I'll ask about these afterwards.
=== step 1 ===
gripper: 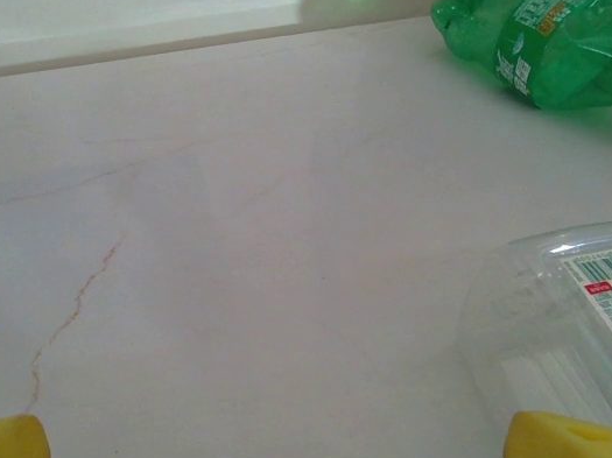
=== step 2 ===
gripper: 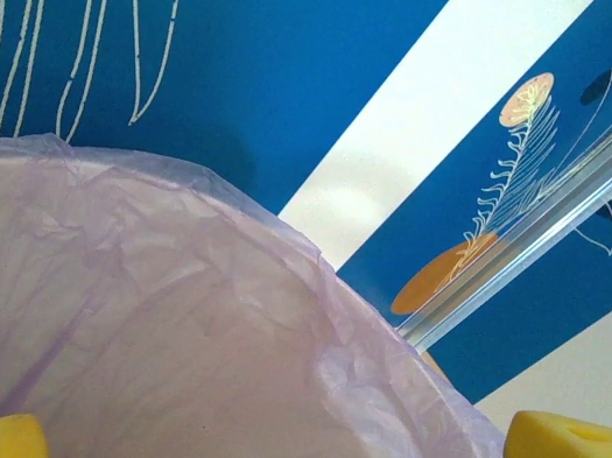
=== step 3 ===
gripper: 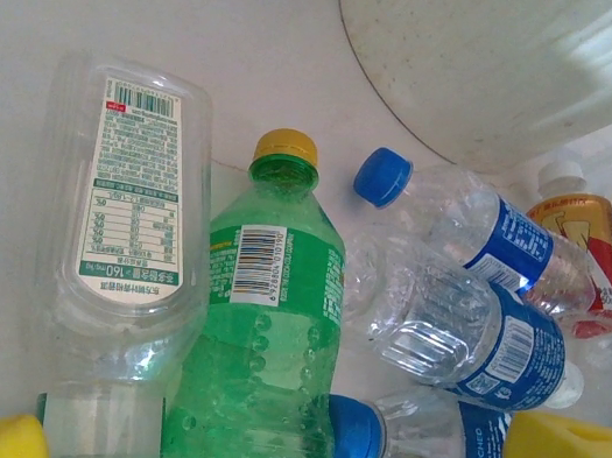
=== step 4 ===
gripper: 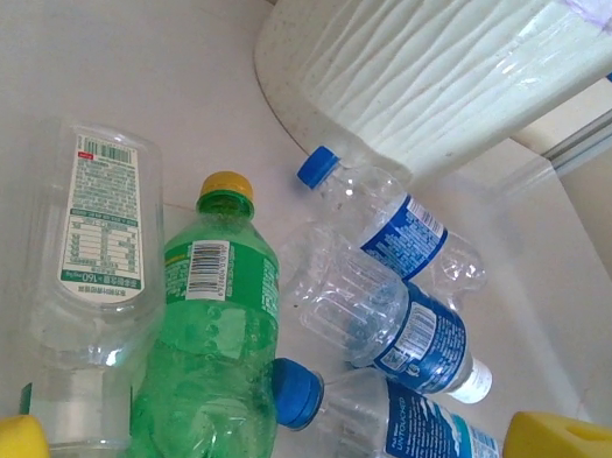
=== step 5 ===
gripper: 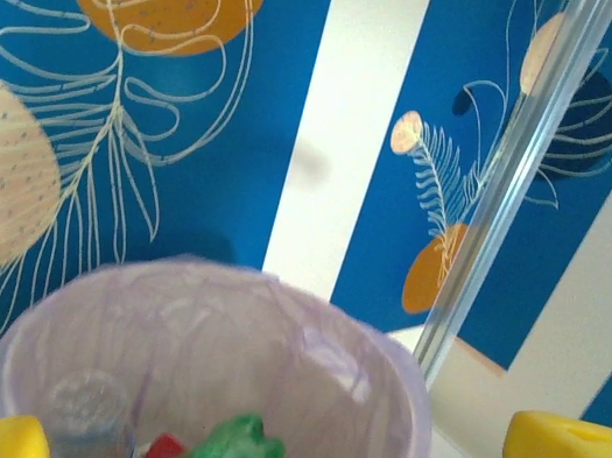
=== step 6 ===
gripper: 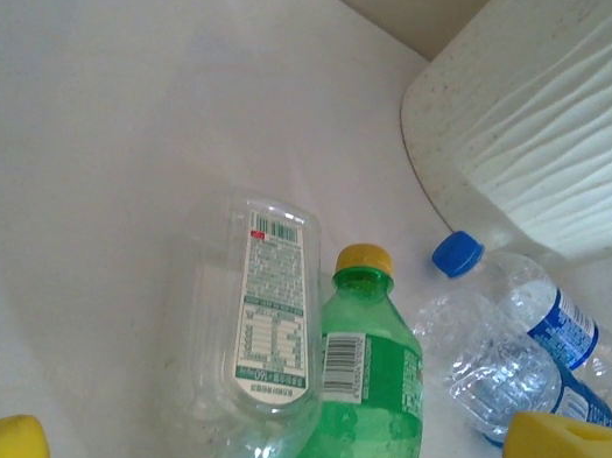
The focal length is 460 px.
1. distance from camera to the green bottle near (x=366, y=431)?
The green bottle near (x=366, y=431) sits about 18.0 cm away.
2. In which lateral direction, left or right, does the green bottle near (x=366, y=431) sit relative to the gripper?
Confirmed: right.
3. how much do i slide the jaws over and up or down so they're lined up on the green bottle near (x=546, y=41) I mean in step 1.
Roughly 14.2 cm to the right and 7.6 cm up.
